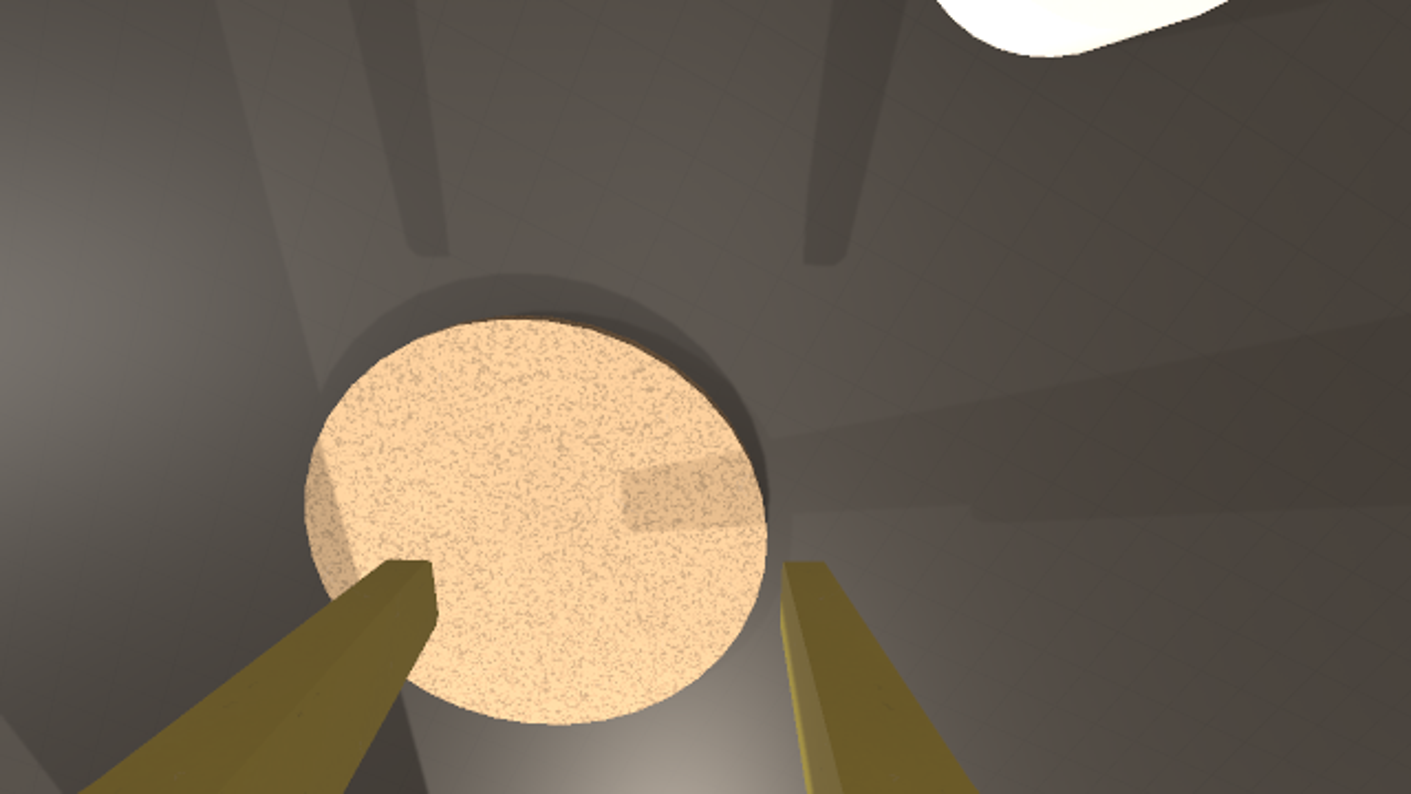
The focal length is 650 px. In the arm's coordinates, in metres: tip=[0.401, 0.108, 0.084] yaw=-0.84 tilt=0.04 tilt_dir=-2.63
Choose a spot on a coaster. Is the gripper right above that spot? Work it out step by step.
Coaster: at (545, 514)
Where the gripper would land: (625, 519)
Gap right in the picture ≈ -0.017 m
Gap up in the picture ≈ 0.002 m
Picture right, in the arm's axes = (cos(yaw), sin(yaw)) = (cos(-0.84), sin(-0.84)) = (0.667, -0.745)
Picture up, in the arm's axes = (-sin(yaw), cos(yaw)) = (0.745, 0.667)
Move = gap right * picture right + gap up * picture up = -0.017 * (0.667, -0.745) + 0.002 * (0.745, 0.667) = (-0.010, 0.014) m
New position = tip + move = (0.401, 0.108) + (-0.010, 0.014) = (0.391, 0.122) m
Length of the move = sqrt((-0.010)^2 + 0.014^2) = 0.017 m
Lined up (within 0.02 m)? 0.017 < 0.02, so yes
